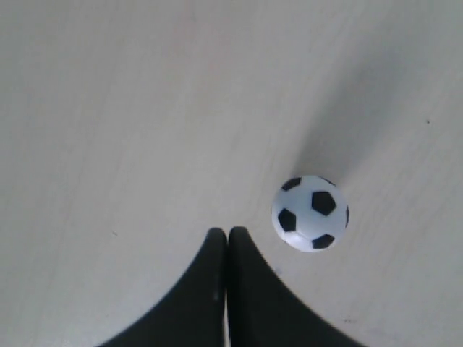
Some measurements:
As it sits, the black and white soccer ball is four centimetres tall.
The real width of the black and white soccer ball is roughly three centimetres.
